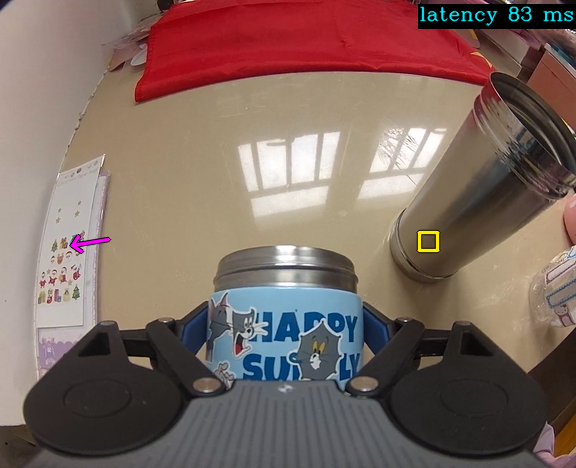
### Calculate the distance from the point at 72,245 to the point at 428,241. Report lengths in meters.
Around 0.300 metres.

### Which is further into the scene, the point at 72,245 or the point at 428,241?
The point at 72,245.

